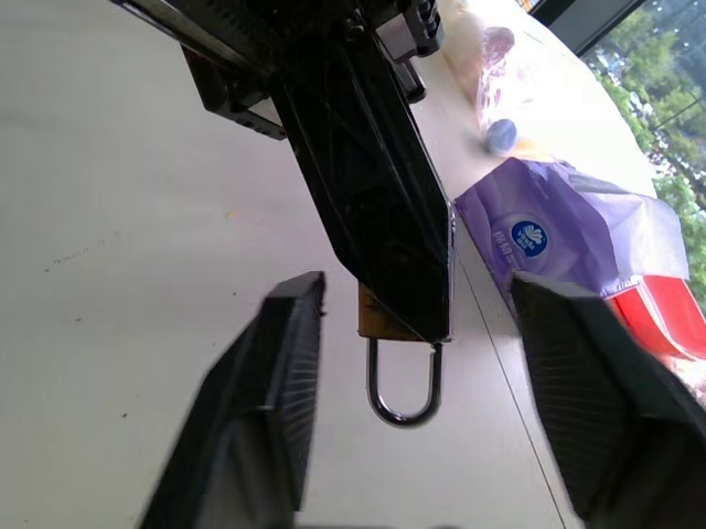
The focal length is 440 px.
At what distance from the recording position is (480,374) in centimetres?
29.2

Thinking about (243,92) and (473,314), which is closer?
(243,92)

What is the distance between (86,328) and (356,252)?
0.400 feet

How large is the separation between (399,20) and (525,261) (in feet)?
0.77

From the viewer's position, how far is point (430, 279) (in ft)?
0.32

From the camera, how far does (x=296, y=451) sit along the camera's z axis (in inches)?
2.72

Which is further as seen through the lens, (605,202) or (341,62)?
(605,202)

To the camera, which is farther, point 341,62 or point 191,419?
point 341,62

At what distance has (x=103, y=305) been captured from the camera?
0.560 feet

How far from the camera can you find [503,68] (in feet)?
1.37

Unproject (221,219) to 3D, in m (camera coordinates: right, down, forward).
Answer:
(-0.064, -0.022, 0.219)

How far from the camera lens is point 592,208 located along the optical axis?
0.28m

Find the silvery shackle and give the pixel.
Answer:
(405, 409)

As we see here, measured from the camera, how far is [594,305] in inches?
2.98

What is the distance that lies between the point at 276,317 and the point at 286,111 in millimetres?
53

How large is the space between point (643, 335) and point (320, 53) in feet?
1.40

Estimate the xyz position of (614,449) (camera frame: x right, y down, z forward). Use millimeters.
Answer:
(39, 27, 63)

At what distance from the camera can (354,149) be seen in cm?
9.9
